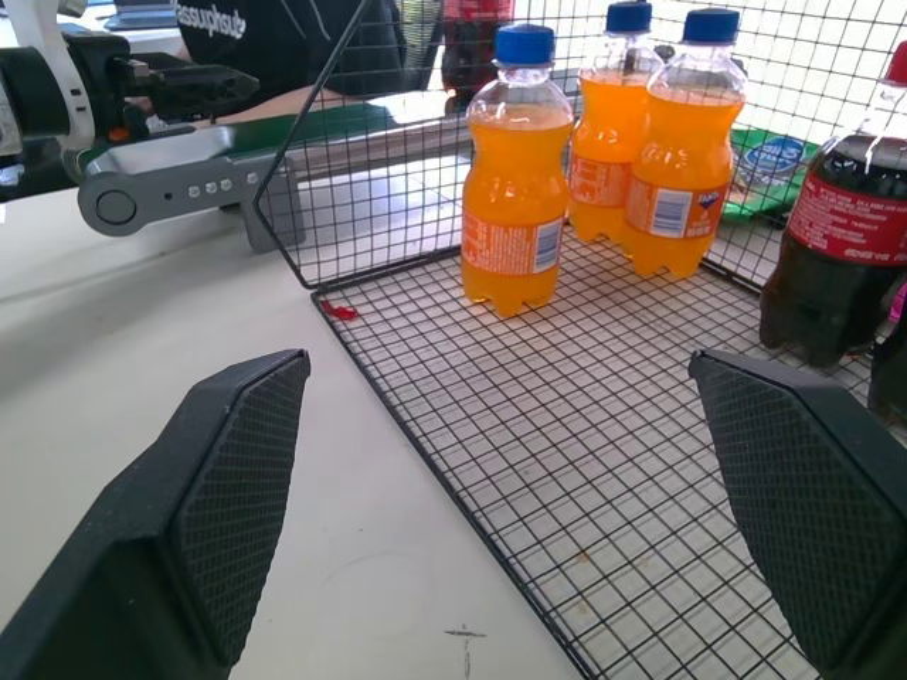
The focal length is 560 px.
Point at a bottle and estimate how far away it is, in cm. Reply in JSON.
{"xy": [520, 116], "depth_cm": 29.1}
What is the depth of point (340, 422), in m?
0.278
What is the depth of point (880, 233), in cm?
25.9
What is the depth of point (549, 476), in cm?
25.1
